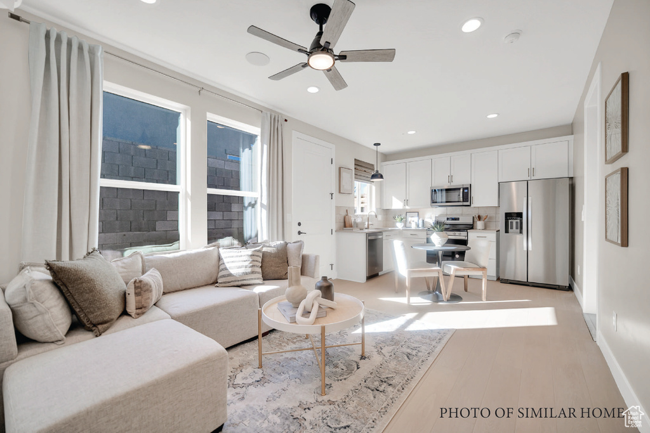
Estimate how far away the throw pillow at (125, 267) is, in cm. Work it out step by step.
Endpoints: (118, 272), (144, 257)
Real size ~ 23.6 cm
Size in pixels = sqrt((144 - 118)**2 + (272 - 257)**2) = 30 px
Focal length ~ 280 px
Depth = focal length * real size / size in pixels = 280 * 23.6 / 30 = 220.3 cm
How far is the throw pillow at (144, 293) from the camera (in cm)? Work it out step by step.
Endpoints: (126, 309), (161, 275)
Real size ~ 33.7 cm
Size in pixels = sqrt((161 - 126)**2 + (309 - 275)**2) = 49 px
Depth = focal length * real size / size in pixels = 280 * 33.7 / 49 = 192.6 cm
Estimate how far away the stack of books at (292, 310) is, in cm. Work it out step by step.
Endpoints: (277, 308), (326, 315)
Real size ~ 33.7 cm
Size in pixels = sqrt((326 - 277)**2 + (315 - 308)**2) = 49 px
Depth = focal length * real size / size in pixels = 280 * 33.7 / 49 = 192.6 cm
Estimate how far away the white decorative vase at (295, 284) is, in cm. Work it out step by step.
Endpoints: (299, 266), (294, 307)
Real size ~ 30.4 cm
Size in pixels = sqrt((299 - 294)**2 + (307 - 266)**2) = 41 px
Depth = focal length * real size / size in pixels = 280 * 30.4 / 41 = 207.6 cm
